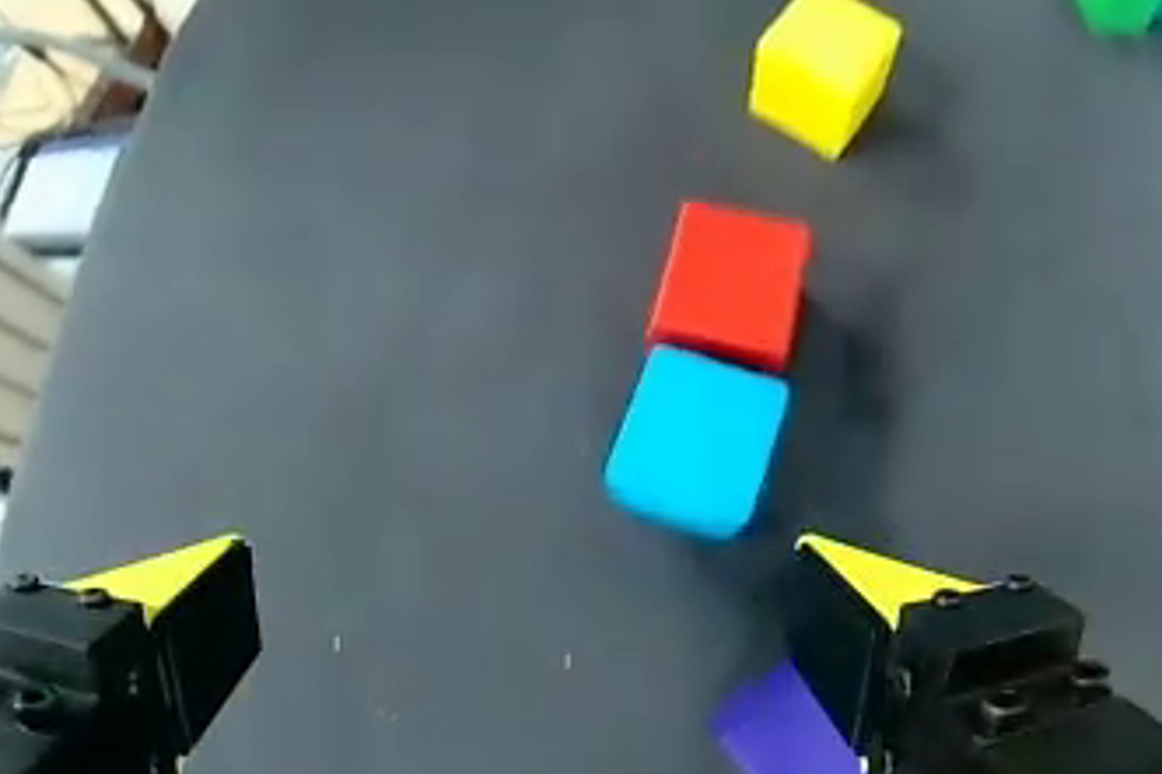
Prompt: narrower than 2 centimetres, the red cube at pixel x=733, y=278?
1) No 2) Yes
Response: 1

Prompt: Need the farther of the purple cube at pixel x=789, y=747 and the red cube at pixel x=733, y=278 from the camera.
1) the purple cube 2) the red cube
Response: 2

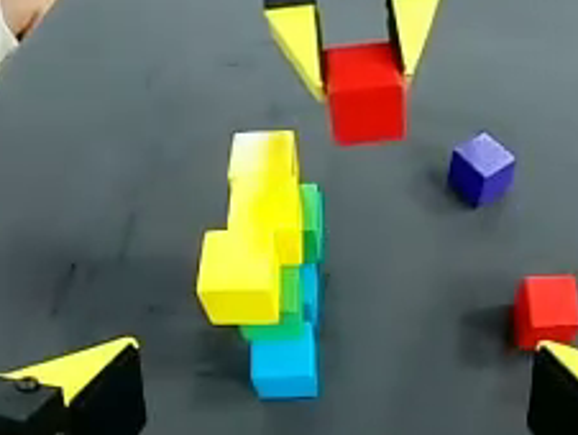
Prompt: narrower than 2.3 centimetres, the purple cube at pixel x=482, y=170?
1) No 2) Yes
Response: 1

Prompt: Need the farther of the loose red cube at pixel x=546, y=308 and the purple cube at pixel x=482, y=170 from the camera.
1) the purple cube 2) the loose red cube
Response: 1

